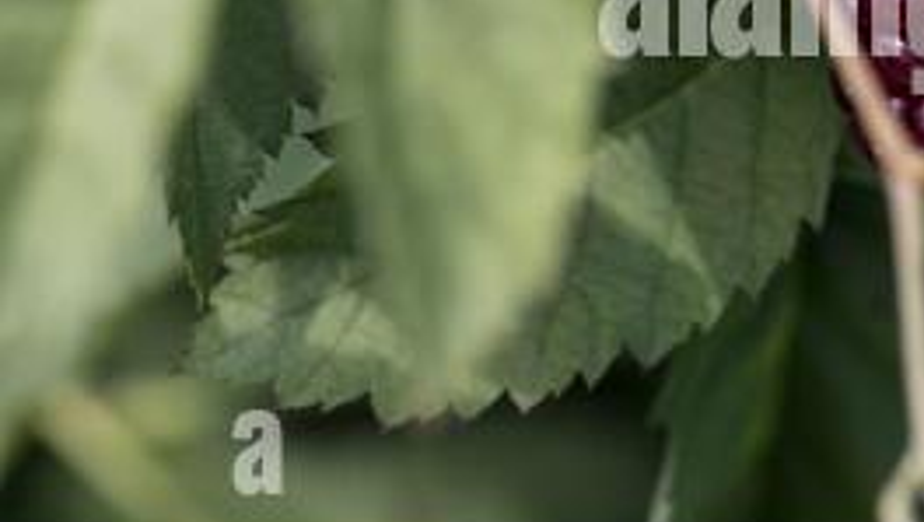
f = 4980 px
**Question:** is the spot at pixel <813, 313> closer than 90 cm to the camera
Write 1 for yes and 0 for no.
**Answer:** 1

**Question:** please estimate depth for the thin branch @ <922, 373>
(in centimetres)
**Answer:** 29.5 cm

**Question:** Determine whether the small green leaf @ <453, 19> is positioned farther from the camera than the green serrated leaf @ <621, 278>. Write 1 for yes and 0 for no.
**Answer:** 0

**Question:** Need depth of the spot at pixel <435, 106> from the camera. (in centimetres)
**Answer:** 27.9 cm

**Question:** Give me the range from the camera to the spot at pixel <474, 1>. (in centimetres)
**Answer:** 28.2 cm

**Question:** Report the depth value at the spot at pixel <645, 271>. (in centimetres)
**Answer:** 36.0 cm

